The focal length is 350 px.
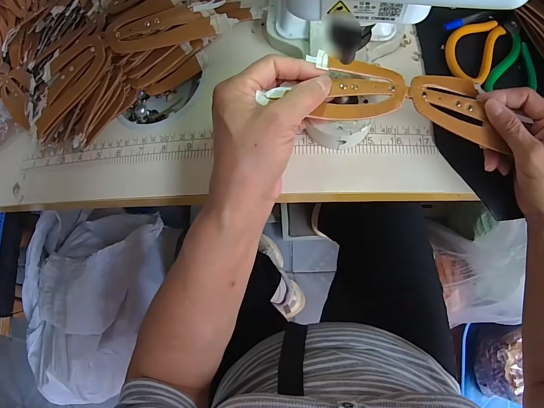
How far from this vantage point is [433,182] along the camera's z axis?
0.276 meters

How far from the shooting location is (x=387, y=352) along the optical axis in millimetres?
360

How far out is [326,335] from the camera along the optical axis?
0.390 metres

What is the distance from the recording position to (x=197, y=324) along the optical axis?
0.256 m

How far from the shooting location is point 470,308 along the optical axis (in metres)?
0.712

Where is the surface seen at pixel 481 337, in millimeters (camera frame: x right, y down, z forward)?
(594, 392, 824)

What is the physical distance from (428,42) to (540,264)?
23.9 centimetres

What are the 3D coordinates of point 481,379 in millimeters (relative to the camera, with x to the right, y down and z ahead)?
(579, 509, 770)

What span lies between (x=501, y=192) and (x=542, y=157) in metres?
0.066

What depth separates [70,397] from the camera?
1.507 feet

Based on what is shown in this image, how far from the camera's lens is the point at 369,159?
282 mm

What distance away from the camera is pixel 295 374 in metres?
0.313

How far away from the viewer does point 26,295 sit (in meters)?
0.543

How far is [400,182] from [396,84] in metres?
0.084

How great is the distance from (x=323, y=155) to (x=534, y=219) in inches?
7.38

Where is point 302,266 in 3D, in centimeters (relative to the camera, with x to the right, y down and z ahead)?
(8.7, 18.0, 100.3)
